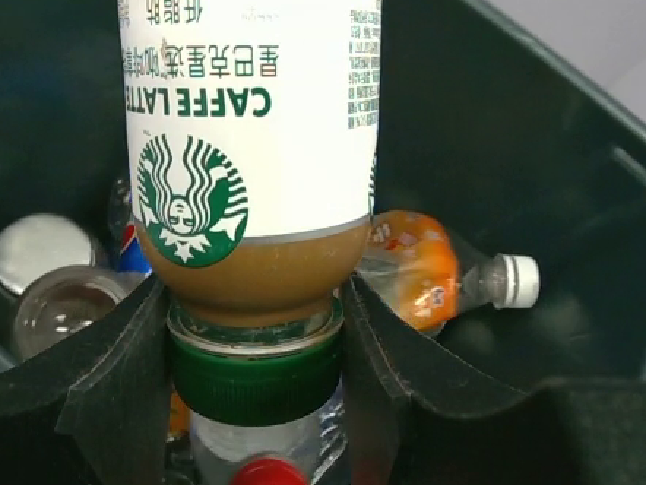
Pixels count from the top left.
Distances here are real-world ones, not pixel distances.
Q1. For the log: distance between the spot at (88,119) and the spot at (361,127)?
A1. About 28.0 centimetres.

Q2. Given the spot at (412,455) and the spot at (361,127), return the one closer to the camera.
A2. The spot at (412,455).

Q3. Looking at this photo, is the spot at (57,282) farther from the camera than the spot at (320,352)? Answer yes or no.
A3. Yes.

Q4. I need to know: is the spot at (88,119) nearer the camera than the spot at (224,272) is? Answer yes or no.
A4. No.

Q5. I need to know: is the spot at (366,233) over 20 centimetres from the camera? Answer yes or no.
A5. No.

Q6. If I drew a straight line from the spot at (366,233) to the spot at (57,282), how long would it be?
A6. About 18.7 centimetres.

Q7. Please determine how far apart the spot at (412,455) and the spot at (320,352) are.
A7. About 5.5 centimetres.

